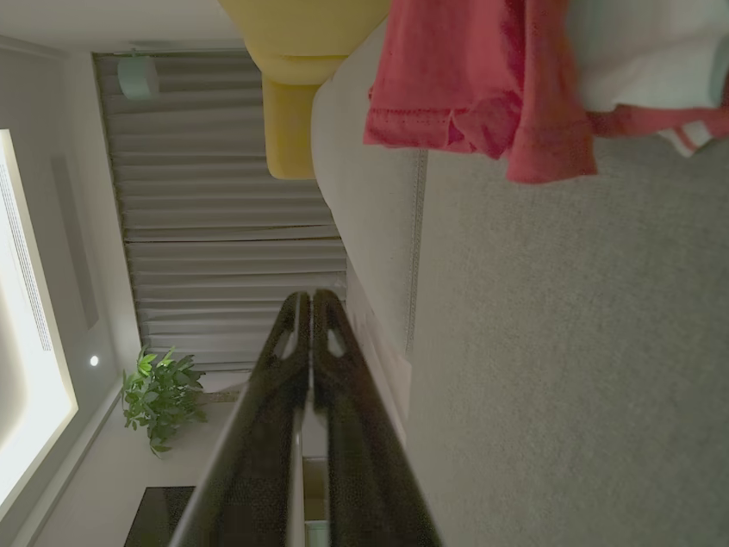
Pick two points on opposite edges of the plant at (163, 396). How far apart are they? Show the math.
Physical size: about 64.0 cm
Opposite edges: (137, 362), (185, 424)
Apparent size = sqrt((185 - 137)^2 + (424 - 362)^2) = 78 px
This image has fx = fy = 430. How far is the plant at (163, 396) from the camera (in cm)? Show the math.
Distance = focal length * physical size / apparent size = 430 * 64.0 / 78 = 352.8 cm
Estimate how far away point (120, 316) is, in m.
3.891
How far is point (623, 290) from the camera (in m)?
0.146
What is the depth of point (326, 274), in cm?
394.1
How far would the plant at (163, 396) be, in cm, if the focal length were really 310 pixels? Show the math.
Distance = focal length * physical size / apparent size = 310 * 64.0 / 78 = 254.4 cm
